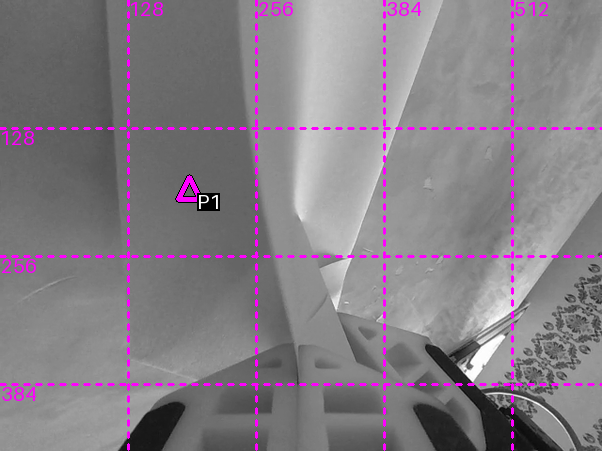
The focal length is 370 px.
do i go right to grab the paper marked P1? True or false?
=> false
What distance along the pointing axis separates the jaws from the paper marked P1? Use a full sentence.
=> For the fingertips to be even with the paper marked P1, the arm must advance 1.4 cm.
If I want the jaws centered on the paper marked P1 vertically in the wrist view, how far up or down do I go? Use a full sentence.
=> In the end effector frame, the vertical misalignment between the approach axis and the paper marked P1 is 4.2 cm up.
